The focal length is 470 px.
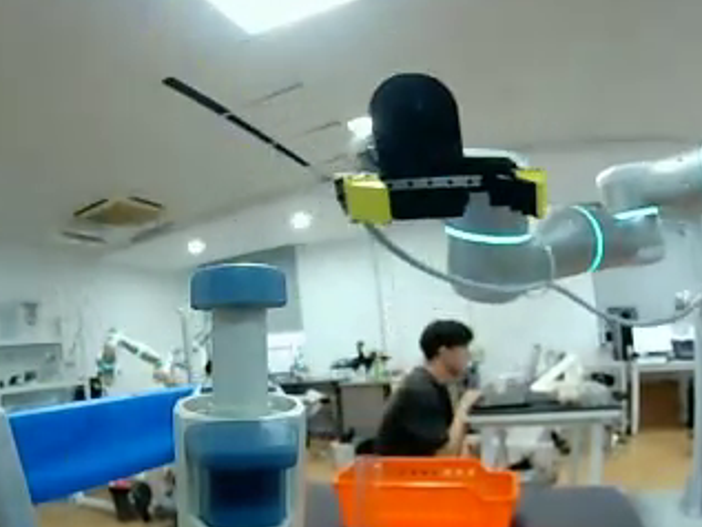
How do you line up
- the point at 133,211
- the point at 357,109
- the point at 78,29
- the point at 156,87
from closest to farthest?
1. the point at 78,29
2. the point at 156,87
3. the point at 357,109
4. the point at 133,211

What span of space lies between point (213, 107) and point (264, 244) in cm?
344.4

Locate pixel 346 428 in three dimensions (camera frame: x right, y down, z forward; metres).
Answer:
(-0.014, 1.501, 4.144)

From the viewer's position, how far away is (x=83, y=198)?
3609 millimetres

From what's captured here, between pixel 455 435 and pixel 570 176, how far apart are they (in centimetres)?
345.1

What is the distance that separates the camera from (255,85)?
8.694 ft

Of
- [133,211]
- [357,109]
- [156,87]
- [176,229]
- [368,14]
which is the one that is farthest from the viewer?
[176,229]

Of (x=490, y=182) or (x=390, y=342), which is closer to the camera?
(x=490, y=182)

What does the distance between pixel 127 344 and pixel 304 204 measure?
8.032 ft

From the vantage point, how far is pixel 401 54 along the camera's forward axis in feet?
8.31

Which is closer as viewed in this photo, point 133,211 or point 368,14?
point 368,14

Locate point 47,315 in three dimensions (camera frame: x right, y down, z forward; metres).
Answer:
(-3.234, 0.429, 4.304)

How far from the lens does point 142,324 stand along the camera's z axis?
18.380 ft

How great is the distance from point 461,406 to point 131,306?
4839mm

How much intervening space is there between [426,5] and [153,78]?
4.858ft

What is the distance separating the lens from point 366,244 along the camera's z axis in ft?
19.52

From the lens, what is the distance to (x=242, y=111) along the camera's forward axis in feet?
9.59

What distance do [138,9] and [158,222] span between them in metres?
3.24

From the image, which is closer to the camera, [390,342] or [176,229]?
[176,229]

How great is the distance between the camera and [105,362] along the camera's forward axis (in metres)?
2.79

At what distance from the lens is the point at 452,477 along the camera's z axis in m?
0.75

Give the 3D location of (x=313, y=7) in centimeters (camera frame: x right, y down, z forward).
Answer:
(-9.6, -120.8, 197.0)

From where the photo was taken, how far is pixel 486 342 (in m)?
5.26
